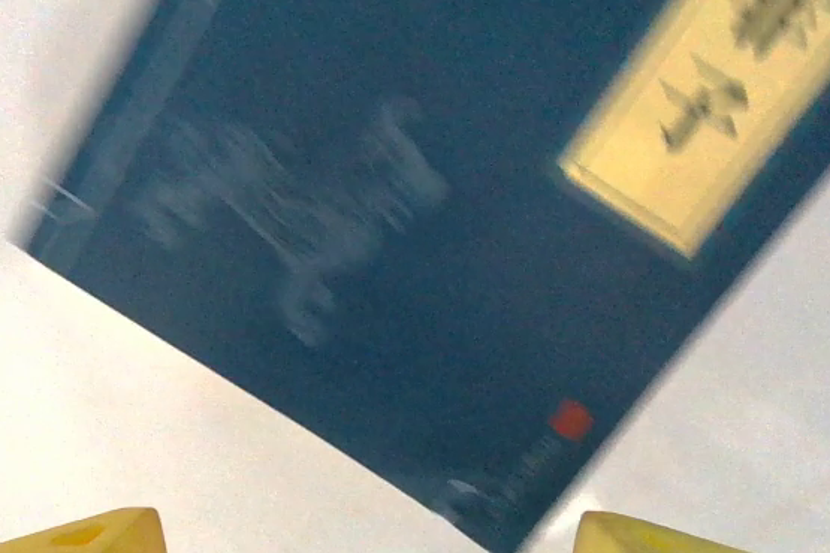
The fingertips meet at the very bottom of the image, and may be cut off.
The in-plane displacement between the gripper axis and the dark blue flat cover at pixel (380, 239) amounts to 0.2 cm to the right and 3.4 cm up.
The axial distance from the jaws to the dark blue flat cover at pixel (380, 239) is 4.7 cm.
